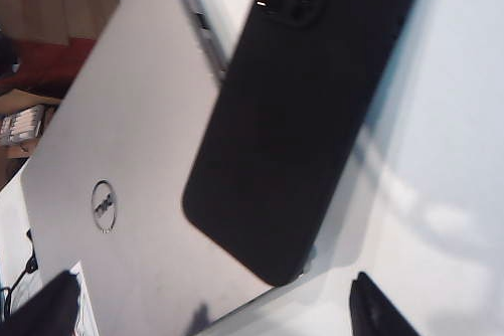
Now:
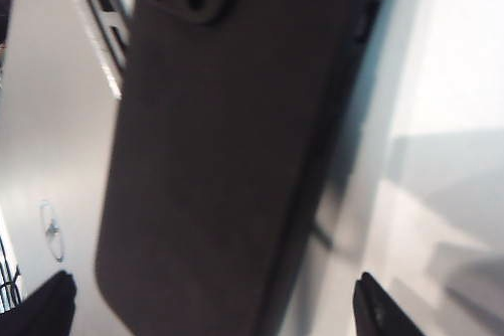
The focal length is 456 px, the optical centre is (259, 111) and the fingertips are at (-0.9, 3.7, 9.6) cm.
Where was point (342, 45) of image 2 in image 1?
[385, 38]
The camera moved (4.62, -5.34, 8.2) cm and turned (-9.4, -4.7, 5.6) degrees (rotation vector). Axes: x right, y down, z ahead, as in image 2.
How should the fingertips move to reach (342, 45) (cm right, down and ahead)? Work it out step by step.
In image 1: (385, 38)
Lens distortion: small
With the camera's turn undone = (385, 38) rotated by (9.4, 4.7, -5.6) degrees = (421, -60)
Disparity in y = -60 - 45 = -105 px
Pixels from centre = -60 - 111 = -171 px
Depth = (focal length * move down - pixels from centre * move ahead) / disparity = (456 * (-5.34) - (-171) * 8.2) / (-105) = (-2435.04 - (-1402.2)) / (-105) = -1032.84 / (-105) = 9.8 cm
Right of the camera = (x - centre x) * depth / focal length = (342 - 259) * 9.8 / 456 = 1.8 cm
Down from the camera = (y - centre y) * depth / focal length = (45 - 111) * 9.8 / 456 = -1.4 cm
Offset = (right, down, depth) - fingertips = (1.8, -1.4, 9.8) - (-0.9, 3.7, 9.6) = (2.7, -5.1, 0.2) cm
Between the fingers? no
